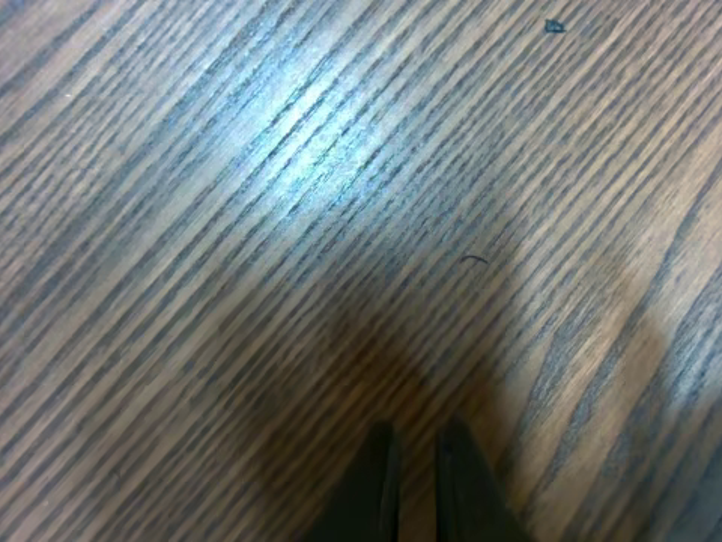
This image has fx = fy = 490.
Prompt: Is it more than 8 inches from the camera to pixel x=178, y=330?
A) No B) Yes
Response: A) No

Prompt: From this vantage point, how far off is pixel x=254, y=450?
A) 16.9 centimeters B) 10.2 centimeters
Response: B) 10.2 centimeters

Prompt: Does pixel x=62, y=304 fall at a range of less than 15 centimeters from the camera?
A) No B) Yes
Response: B) Yes

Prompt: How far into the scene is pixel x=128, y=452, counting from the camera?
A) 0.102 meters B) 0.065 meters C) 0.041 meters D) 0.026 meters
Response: A) 0.102 meters

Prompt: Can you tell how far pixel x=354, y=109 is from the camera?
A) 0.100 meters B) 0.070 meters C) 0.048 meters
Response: A) 0.100 meters

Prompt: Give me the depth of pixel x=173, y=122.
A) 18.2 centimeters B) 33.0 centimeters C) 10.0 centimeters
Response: C) 10.0 centimeters

